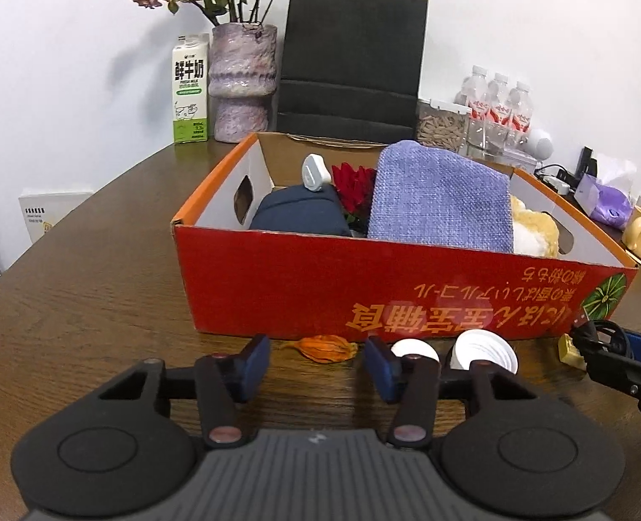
<question>Find which of the purple cloth at column 439, row 202 and the white plug at column 315, row 173 lies farther from the camera.
A) the purple cloth
B) the white plug</question>
<answer>B</answer>
<question>Is the camera more than 100 centimeters away from the black paper bag at column 351, row 68?
A) Yes
B) No</question>
<answer>B</answer>
<question>How much distance lies between pixel column 367, row 380 and the orange dried husk at column 321, row 348, point to point?
A) 3.0 centimeters
B) 5.3 centimeters
C) 1.7 centimeters</question>
<answer>A</answer>
<question>Report the depth value at the orange dried husk at column 321, row 348.
A) 31.2 centimeters
B) 8.5 centimeters
C) 16.3 centimeters
D) 59.6 centimeters</question>
<answer>C</answer>
<question>Would you say the navy pouch at column 300, row 215 is behind the open red cardboard box at column 321, row 287, depth-wise, from the camera's view?
A) Yes
B) No</question>
<answer>A</answer>
<question>Depth estimate for the milk carton at column 190, row 89, please.
A) 50.8 centimeters
B) 95.9 centimeters
C) 181.1 centimeters</question>
<answer>A</answer>
<question>Determine whether pixel column 321, row 81 or pixel column 367, row 380 is closer to the camera.
A) pixel column 321, row 81
B) pixel column 367, row 380</question>
<answer>B</answer>
